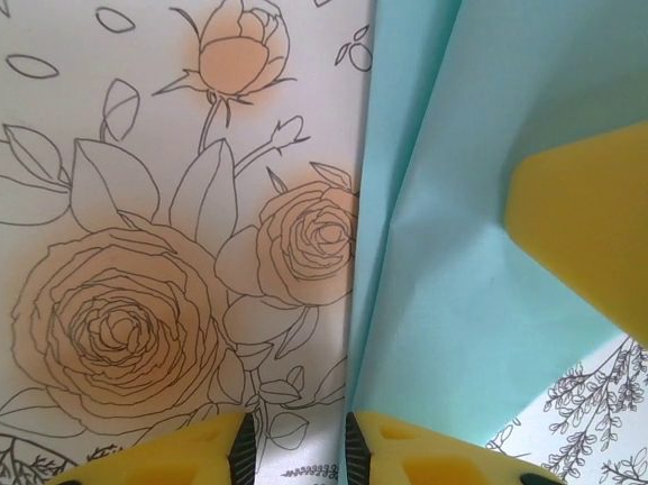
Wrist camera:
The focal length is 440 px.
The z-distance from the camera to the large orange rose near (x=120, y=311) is 8 cm.
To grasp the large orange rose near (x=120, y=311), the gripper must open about 4 cm.
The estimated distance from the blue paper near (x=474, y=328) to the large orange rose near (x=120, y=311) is 8 cm.
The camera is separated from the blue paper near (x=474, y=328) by 10 cm.
